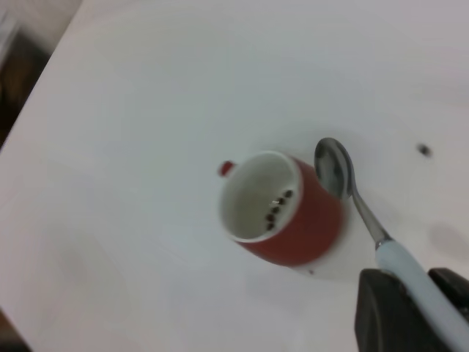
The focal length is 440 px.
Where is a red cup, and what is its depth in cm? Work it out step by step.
Pixel: (277, 212)
Opposite edges: (220, 210), (341, 207)
Apparent span = sqrt((341 - 220)**2 + (210 - 207)**2) = 121 px
Actual span ~ 10.7 cm
Distance from the camera = focal length * actual span / apparent span = 440 * 10.7 / 121 = 38.9 cm
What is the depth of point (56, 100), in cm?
78.7
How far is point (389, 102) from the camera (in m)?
0.423
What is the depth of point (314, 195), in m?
0.352
